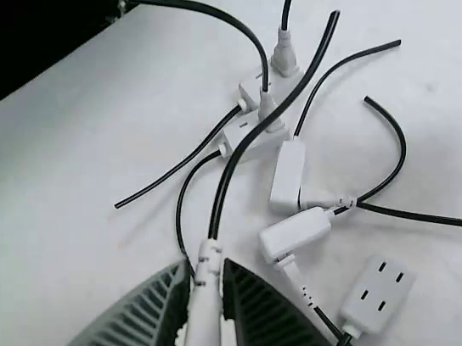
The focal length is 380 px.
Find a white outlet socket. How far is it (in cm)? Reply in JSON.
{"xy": [379, 296], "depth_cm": 24.3}
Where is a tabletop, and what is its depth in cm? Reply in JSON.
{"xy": [49, 212], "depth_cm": 34.3}
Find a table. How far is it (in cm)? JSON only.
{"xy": [49, 194], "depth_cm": 34.9}
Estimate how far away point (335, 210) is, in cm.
27.8
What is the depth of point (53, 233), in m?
0.336
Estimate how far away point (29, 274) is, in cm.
33.0
